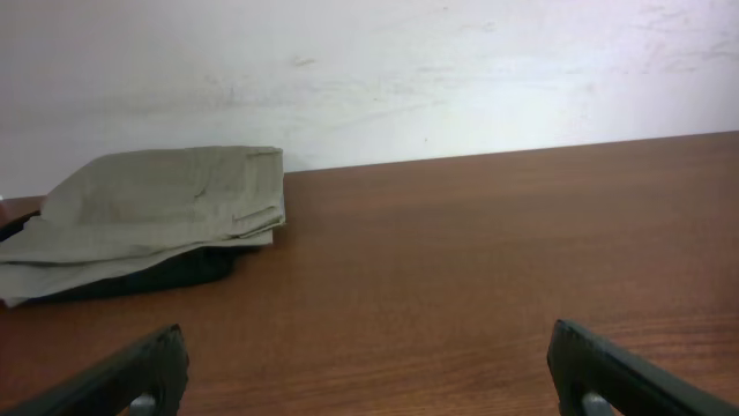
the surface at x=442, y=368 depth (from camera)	28.5 cm
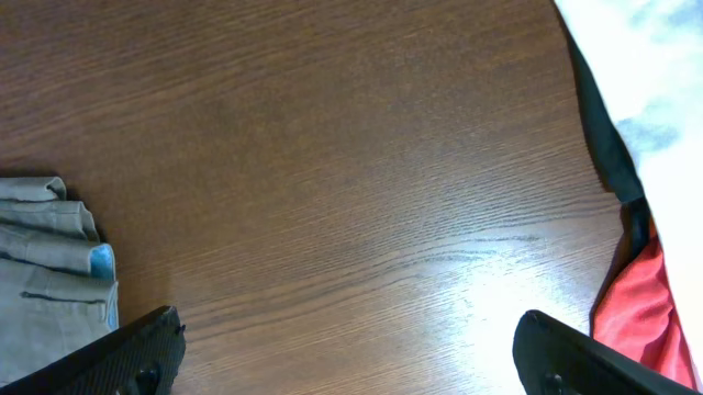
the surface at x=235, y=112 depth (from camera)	23.9 cm
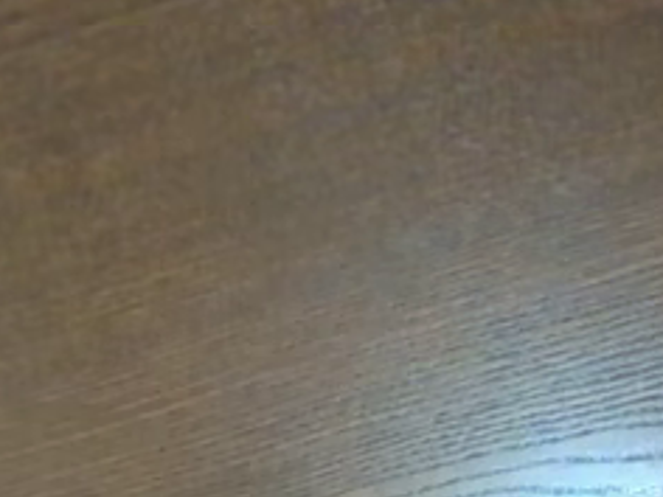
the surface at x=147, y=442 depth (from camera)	25.2 cm
